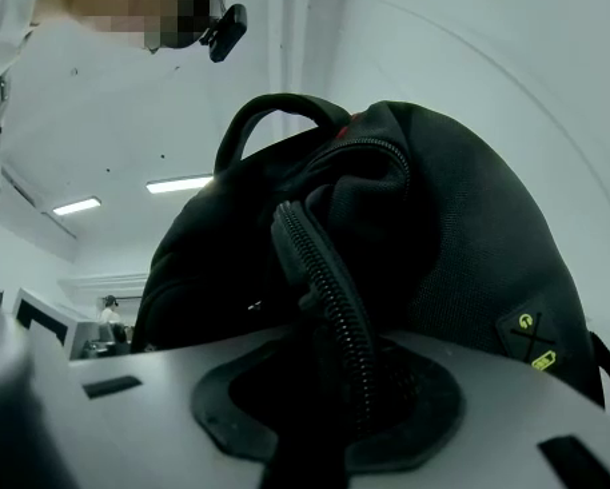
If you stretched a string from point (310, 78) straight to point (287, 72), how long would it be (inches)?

14.6

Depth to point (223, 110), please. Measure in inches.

80.8

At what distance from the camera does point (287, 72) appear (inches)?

51.1

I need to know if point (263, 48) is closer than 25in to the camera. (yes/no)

no

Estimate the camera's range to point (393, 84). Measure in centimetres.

63.4

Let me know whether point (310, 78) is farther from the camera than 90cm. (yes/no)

yes

